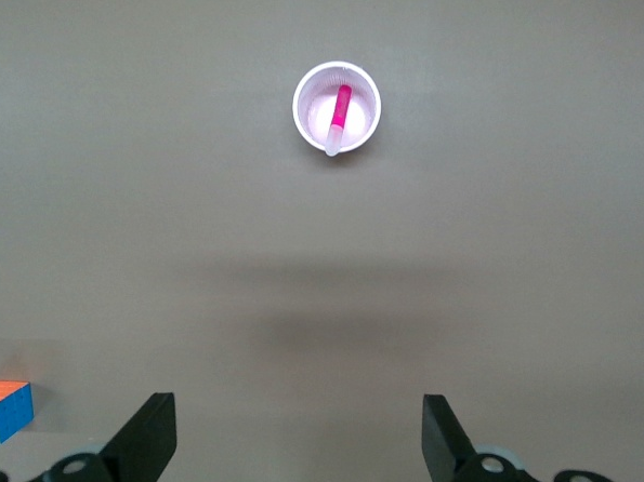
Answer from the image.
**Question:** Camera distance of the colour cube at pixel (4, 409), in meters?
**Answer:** 0.57 m

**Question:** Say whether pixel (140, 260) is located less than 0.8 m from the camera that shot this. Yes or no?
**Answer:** Yes

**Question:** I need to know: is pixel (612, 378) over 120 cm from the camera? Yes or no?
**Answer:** No

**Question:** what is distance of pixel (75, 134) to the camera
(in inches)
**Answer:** 21 in

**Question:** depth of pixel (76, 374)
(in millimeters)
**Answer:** 597 mm

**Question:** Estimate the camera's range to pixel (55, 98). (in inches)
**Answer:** 21 in

